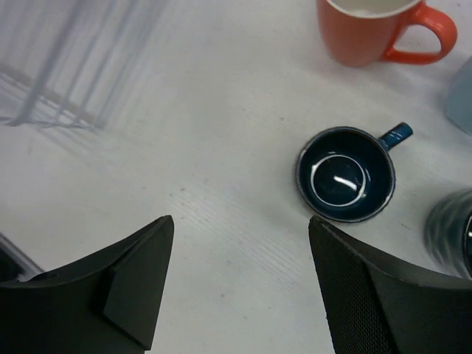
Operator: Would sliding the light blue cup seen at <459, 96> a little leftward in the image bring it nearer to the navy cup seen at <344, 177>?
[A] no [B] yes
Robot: [B]
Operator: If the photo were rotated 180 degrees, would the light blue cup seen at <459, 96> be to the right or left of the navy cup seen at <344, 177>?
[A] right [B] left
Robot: [B]
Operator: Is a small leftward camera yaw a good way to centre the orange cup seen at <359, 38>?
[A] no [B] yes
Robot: [A]
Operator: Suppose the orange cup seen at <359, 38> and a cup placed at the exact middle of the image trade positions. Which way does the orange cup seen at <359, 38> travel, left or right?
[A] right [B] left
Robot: [B]
